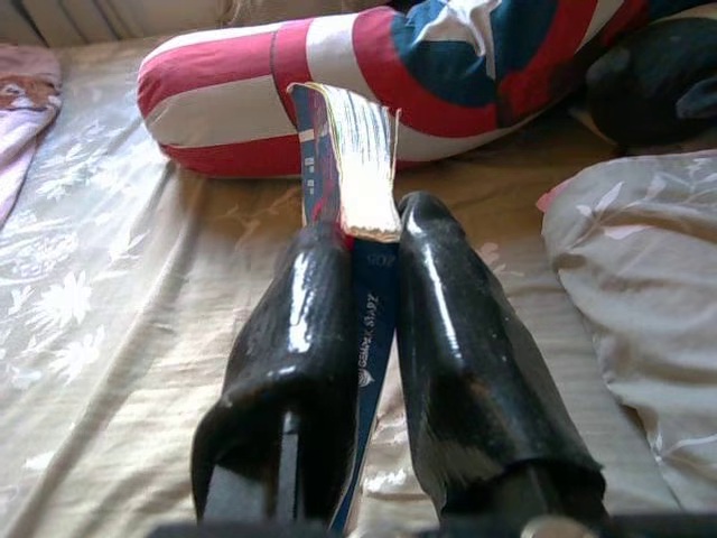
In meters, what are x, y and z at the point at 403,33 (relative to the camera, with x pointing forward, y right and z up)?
(0.527, 0.058, 0.276)

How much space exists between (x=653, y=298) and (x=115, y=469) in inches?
19.30

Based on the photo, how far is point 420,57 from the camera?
20.34 inches

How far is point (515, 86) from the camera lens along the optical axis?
1.775 ft

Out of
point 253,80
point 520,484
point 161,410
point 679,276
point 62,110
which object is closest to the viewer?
point 520,484

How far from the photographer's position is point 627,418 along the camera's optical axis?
374mm

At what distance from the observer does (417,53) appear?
1.695 ft

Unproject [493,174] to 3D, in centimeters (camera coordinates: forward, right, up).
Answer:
(60.2, 18.7, 12.3)

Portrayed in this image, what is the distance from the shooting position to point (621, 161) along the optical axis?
45.4 centimetres

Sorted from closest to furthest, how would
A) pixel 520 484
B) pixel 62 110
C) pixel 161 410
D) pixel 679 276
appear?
pixel 520 484 < pixel 679 276 < pixel 161 410 < pixel 62 110

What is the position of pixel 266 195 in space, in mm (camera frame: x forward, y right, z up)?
(657, -130, 103)

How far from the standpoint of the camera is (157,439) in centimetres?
42.1

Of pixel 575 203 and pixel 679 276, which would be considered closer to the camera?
pixel 679 276

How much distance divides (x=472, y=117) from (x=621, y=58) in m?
0.172

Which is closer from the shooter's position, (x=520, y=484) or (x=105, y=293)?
(x=520, y=484)

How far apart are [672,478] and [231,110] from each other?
580 millimetres

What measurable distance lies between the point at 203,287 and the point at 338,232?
19.98 inches

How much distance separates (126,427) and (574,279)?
1.520 ft

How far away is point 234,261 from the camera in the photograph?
577 millimetres

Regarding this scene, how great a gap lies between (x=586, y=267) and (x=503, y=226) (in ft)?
0.449

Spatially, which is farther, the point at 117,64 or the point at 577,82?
the point at 117,64

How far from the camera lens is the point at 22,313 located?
0.562 metres

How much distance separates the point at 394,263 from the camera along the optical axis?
8.2cm
